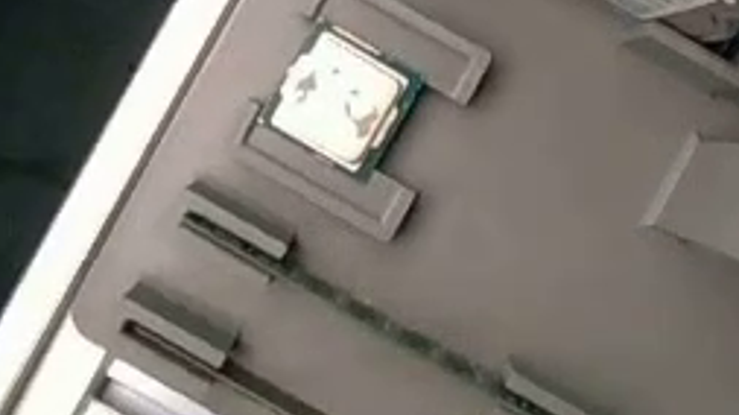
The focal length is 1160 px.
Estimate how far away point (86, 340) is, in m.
0.36
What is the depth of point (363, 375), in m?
0.36
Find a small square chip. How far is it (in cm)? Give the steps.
Location: (343, 100)
Edges: (289, 70), (396, 131)
Apparent size = √((396 - 289)² + (131 - 70)²) = 123 px
Physical size ≈ 3.7 cm
Distance from the camera = focal length · physical size / apparent size = 1160 · 3.7 / 123 = 34.9 cm
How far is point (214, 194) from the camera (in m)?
0.35
